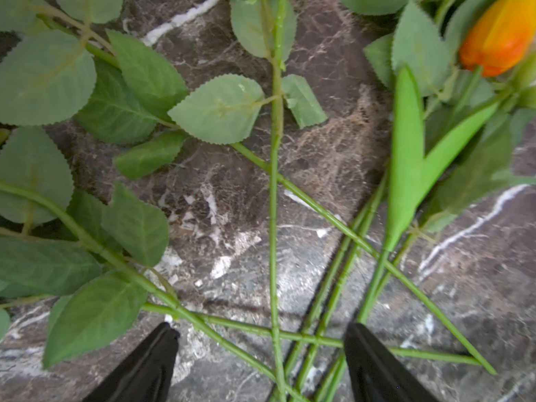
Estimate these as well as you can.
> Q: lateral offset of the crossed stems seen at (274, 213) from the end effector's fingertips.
right: 0.8 cm
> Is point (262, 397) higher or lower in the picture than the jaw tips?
lower
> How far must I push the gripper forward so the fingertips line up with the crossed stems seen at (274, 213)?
6.8 cm
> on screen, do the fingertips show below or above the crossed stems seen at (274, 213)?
below
